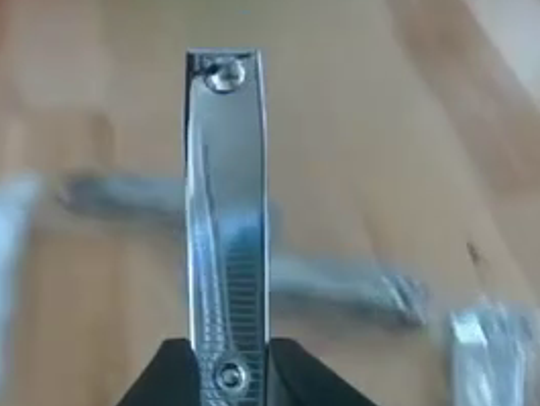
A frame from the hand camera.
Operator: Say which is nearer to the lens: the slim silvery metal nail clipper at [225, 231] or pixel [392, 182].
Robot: slim silvery metal nail clipper at [225, 231]
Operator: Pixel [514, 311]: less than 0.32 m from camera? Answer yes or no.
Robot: Yes
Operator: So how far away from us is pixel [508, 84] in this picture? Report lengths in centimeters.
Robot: 30.5
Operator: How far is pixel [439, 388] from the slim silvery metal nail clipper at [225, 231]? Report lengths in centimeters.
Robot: 12.0
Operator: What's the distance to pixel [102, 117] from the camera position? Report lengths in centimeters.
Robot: 27.3
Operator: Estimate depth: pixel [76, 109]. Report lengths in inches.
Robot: 10.8
